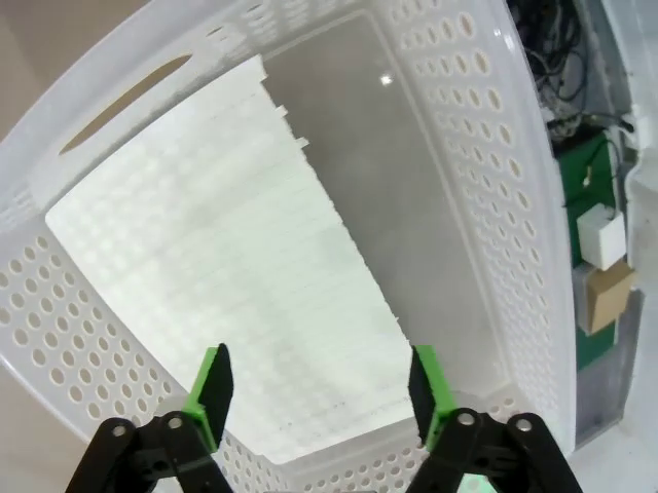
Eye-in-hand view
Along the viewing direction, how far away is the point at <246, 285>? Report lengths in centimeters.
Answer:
18.5
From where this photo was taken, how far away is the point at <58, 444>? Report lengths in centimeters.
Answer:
23.7
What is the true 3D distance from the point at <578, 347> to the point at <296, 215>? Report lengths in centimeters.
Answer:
148.2
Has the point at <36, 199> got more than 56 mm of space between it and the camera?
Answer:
yes
